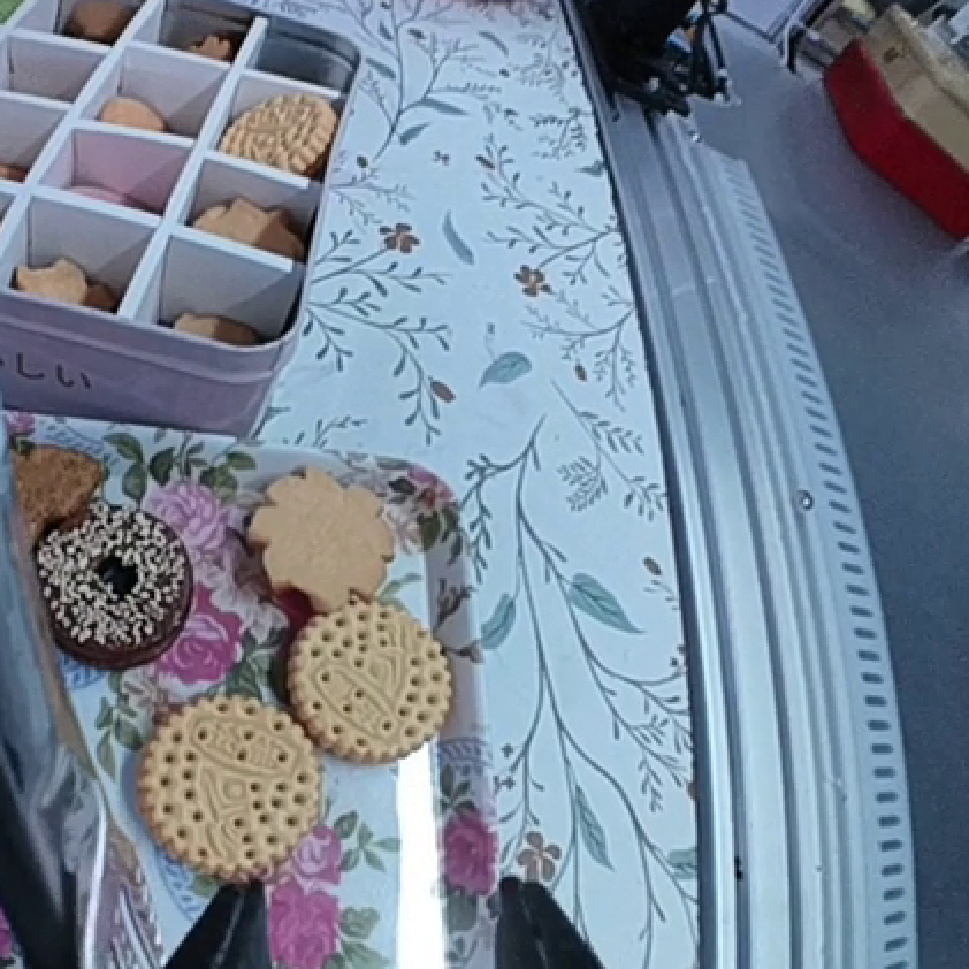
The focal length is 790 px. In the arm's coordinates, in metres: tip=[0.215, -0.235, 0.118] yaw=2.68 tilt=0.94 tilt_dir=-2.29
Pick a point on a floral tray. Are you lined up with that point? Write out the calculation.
Floral tray: at (378, 905)
Where the gripper would land, going straight down: (237, 888)
Error right in the image ≈ 0.039 m
Error up in the image ≈ -0.004 m
Image right, in the arm's axes = (cos(yaw), sin(yaw)) = (cos(2.68), sin(2.68)) = (-0.895, 0.445)
Image up, in the arm's axes = (-sin(yaw), cos(yaw)) = (-0.445, -0.895)
Move = error right × image right + error up × image up = 0.039 × (-0.895, 0.445) + (-0.004) × (-0.445, -0.895) = (-0.033, 0.021) m
Goal = tip + move = (0.215, -0.235) + (-0.033, 0.021) = (0.182, -0.214) m
Distance to move = √((-0.033)² + 0.021²) = 0.039 m
Lined up (within 0.02 m)? 0.039 ≥ 0.02, so no
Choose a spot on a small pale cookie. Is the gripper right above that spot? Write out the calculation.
Small pale cookie: at (231, 792)
Where the gripper would land, going straight down: (237, 888)
Error right in the image ≈ -0.005 m
Error up in the image ≈ 0.026 m
Image right, in the arm's axes = (cos(yaw), sin(yaw)) = (cos(2.68), sin(2.68)) = (-0.895, 0.445)
Image up, in the arm's axes = (-sin(yaw), cos(yaw)) = (-0.445, -0.895)
Move = error right × image right + error up × image up = -0.005 × (-0.895, 0.445) + 0.026 × (-0.445, -0.895) = (-0.007, -0.025) m
Goal = tip + move = (0.215, -0.235) + (-0.007, -0.025) = (0.208, -0.260) m
Distance to move = √((-0.007)² + (-0.025)²) = 0.026 m
Lined up (within 0.02 m)? 0.026 ≥ 0.02, so no
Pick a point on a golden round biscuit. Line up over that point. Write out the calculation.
Golden round biscuit: at (369, 675)
Where the gripper would land, going straight down: (237, 888)
Error right in the image ≈ 0.032 m
Error up in the image ≈ 0.061 m
Image right, in the arm's axes = (cos(yaw), sin(yaw)) = (cos(2.68), sin(2.68)) = (-0.895, 0.445)
Image up, in the arm's axes = (-sin(yaw), cos(yaw)) = (-0.445, -0.895)
Move = error right × image right + error up × image up = 0.032 × (-0.895, 0.445) + 0.061 × (-0.445, -0.895) = (-0.056, -0.040) m
Goal = tip + move = (0.215, -0.235) + (-0.056, -0.040) = (0.159, -0.275) m
Distance to move = √((-0.056)² + (-0.040)²) = 0.069 m
Lined up to begin with (within 0.02 m)? 0.069 ≥ 0.02, so no
